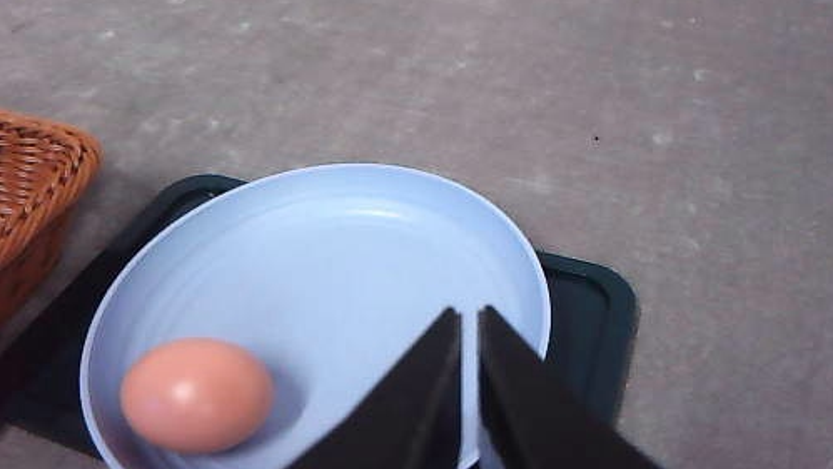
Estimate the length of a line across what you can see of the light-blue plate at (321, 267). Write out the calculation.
True size ≈ 19.6 cm
Edges: (81, 386), (544, 284)
Size in the image = sqrt((544 - 81)^2 + (386 - 284)^2) = 474 px
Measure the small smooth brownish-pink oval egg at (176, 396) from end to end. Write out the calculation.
True size ≈ 5.6 cm
Edges: (121, 396), (272, 396)
Size in the image = 272 - 121 = 151 px
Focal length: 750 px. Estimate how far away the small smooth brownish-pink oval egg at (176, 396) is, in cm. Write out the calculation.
Depth = focal length * true size / size in the image = 750 * 5.6 / 151 = 27.8 cm
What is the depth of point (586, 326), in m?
0.361
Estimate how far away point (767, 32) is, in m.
0.586
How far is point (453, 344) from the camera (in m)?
0.107
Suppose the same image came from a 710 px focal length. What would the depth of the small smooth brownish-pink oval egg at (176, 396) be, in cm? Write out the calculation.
Depth = focal length * true size / size in the image = 710 * 5.6 / 151 = 26.3 cm
